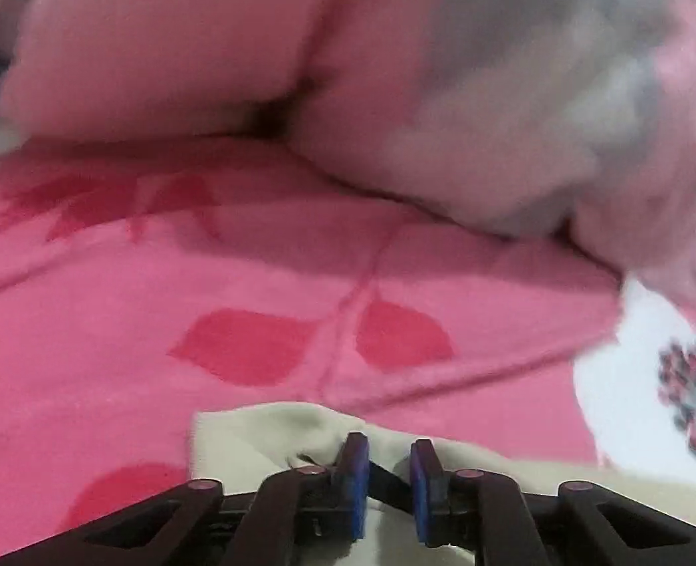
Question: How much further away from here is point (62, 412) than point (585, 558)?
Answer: about 6.2 cm

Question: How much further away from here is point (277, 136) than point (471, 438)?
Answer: about 13.6 cm

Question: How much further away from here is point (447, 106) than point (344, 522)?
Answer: about 11.8 cm

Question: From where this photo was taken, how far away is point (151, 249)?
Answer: about 20.2 cm

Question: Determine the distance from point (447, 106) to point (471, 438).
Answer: about 14.2 cm

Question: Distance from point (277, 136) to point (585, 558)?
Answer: about 28.5 cm

